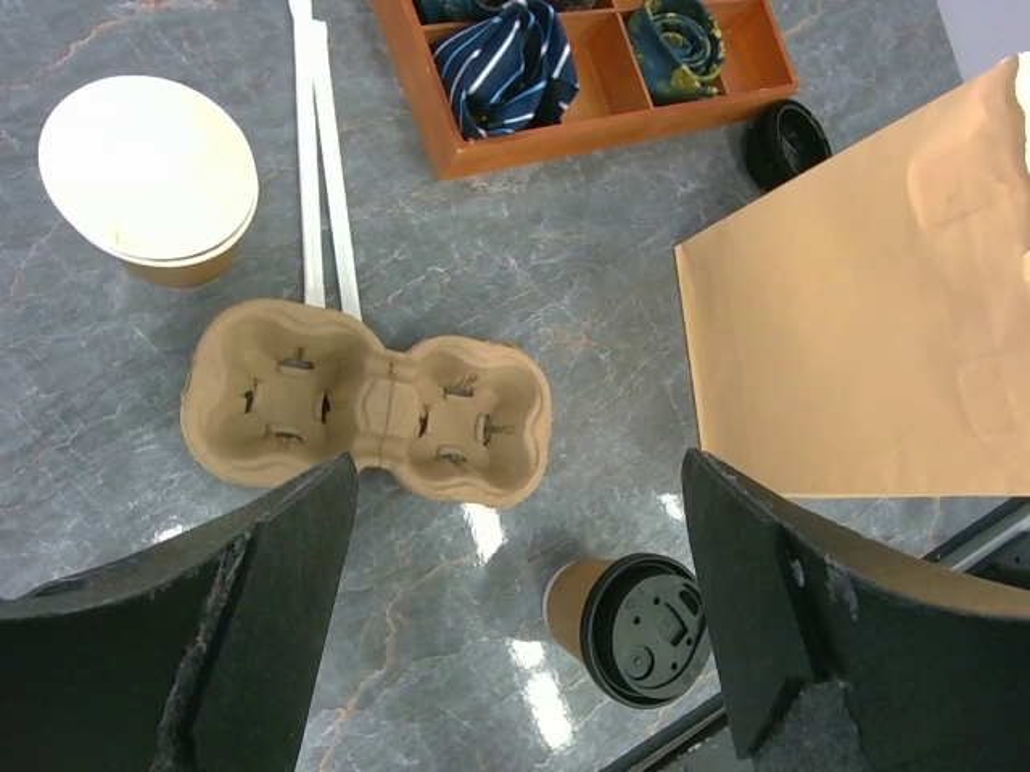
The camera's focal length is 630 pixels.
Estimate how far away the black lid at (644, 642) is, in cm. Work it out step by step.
True size ≈ 8.7 cm
Edge pixels: (627, 558), (657, 704)
Apparent size = √((657 - 627)² + (704 - 558)²) = 149 px
Distance from the camera = focal length × true size / apparent size = 630 × 8.7 / 149 = 36.8 cm
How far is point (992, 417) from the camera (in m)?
0.311
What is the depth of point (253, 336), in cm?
36.5
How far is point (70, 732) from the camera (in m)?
0.059
